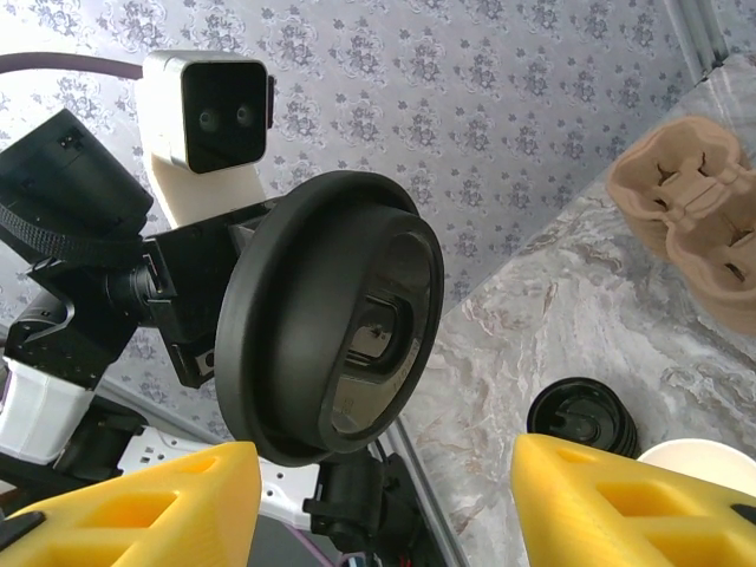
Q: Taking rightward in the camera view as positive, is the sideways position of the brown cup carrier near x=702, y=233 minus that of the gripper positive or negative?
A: positive
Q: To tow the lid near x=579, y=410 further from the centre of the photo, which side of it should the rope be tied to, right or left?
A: right
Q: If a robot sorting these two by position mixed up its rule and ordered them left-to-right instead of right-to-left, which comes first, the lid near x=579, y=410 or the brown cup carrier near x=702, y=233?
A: the lid
